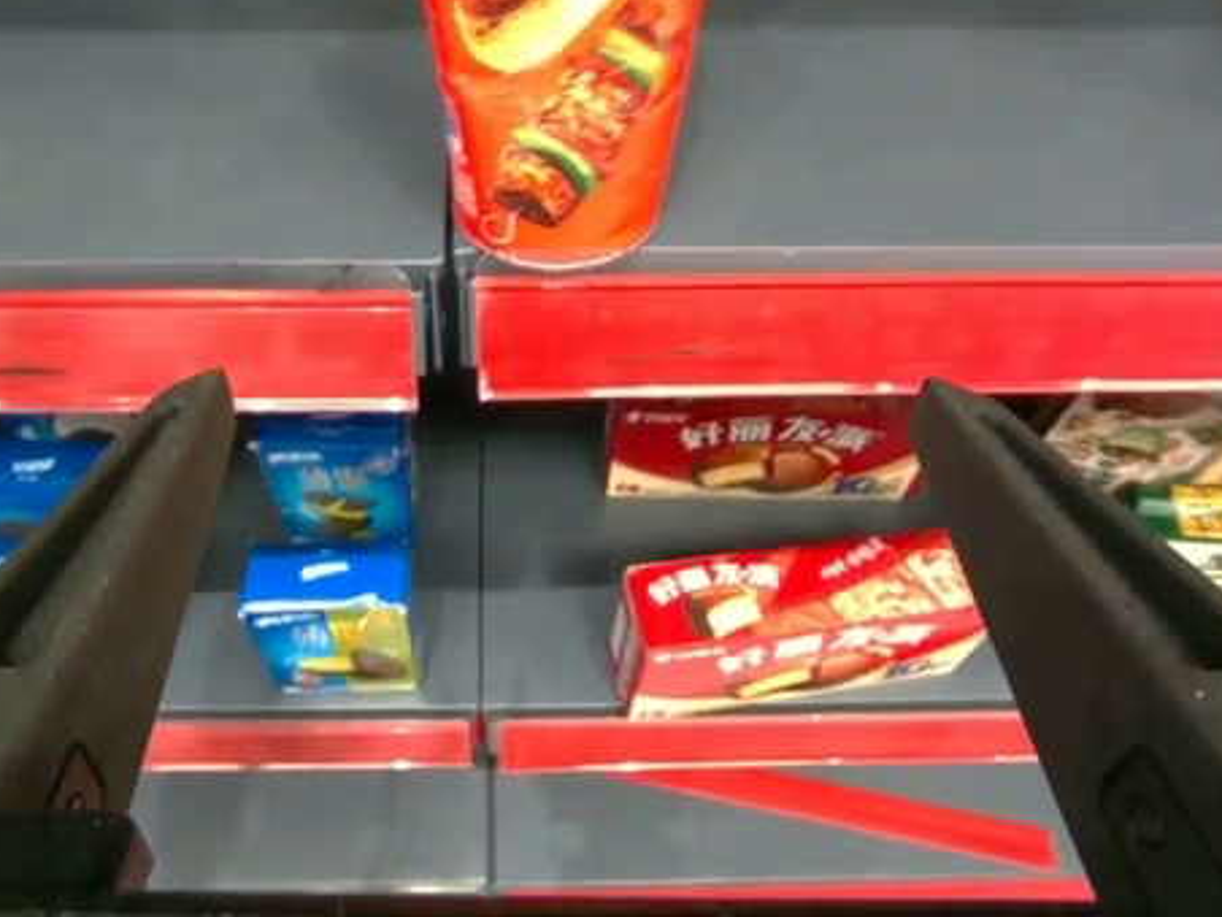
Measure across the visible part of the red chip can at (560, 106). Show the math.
Real size ~ 6.6 cm
Edges: (447, 106), (685, 106)
Size in pixels = 685 - 447 = 238 px
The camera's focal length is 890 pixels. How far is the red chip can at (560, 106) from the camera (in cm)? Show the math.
Distance from the camera = focal length * real size / size in pixels = 890 * 6.6 / 238 = 24.7 cm
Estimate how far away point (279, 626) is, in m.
0.51
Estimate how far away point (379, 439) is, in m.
0.56
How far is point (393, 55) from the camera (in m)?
0.34
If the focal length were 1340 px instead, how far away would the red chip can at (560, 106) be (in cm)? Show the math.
Distance from the camera = focal length * real size / size in pixels = 1340 * 6.6 / 238 = 37.2 cm
